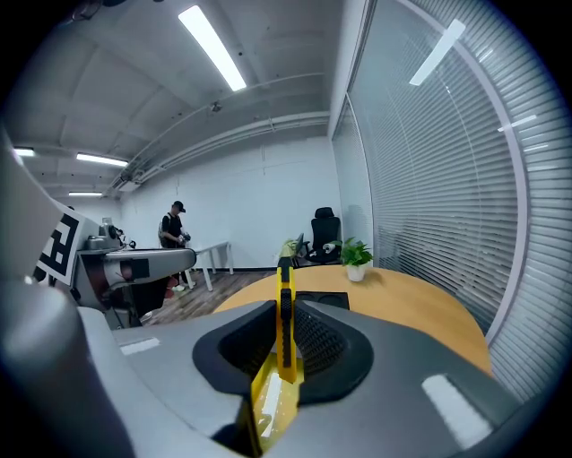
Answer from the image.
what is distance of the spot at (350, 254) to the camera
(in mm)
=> 651 millimetres
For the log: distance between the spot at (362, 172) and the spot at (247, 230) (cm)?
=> 231.3 centimetres
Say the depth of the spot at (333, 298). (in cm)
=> 40.5 centimetres
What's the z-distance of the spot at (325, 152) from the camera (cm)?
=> 235.6 centimetres
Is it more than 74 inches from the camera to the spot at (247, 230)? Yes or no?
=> yes
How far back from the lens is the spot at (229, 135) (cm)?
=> 210.9 centimetres
